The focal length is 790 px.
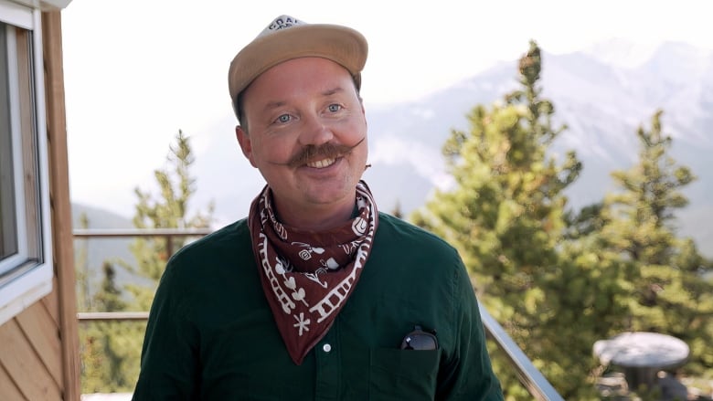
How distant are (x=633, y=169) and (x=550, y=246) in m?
9.37

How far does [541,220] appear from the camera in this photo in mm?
13820

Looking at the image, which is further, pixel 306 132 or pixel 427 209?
pixel 427 209

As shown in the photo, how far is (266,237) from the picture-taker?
1.23 metres

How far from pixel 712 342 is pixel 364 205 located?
1930cm

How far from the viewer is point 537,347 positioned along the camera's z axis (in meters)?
12.2

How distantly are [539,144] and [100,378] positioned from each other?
9.29 m

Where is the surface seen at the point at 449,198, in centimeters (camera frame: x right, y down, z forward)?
(145, -3, 1243)

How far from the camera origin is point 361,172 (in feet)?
4.10

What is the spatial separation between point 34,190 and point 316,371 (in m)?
1.11

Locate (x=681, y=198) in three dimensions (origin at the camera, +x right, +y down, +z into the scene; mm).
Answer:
(8061, -45, 19703)

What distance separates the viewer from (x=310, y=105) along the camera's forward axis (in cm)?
119

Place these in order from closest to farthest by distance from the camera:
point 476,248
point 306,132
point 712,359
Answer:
point 306,132, point 476,248, point 712,359

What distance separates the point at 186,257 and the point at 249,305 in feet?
0.45

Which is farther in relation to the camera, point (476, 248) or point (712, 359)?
point (712, 359)

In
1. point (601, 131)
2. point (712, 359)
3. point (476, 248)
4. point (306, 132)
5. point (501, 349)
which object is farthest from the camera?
point (601, 131)

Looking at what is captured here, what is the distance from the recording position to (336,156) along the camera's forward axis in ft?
3.91

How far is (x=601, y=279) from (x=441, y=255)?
11833mm

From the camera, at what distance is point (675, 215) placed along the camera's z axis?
20766 mm

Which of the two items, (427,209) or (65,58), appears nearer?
(65,58)

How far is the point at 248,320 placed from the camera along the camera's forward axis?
1183mm

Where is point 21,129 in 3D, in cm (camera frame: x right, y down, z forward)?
(-80, -17, 190)

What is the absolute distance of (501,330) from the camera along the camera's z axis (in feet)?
7.00
